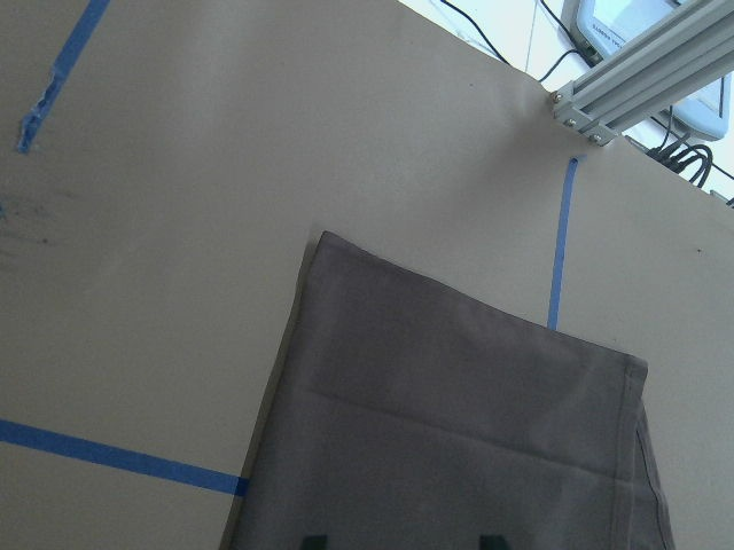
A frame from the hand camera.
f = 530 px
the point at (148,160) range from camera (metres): 0.337
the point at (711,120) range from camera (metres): 0.775
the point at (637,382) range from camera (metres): 0.479
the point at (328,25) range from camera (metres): 0.423
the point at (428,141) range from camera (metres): 0.440
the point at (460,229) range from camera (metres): 0.433
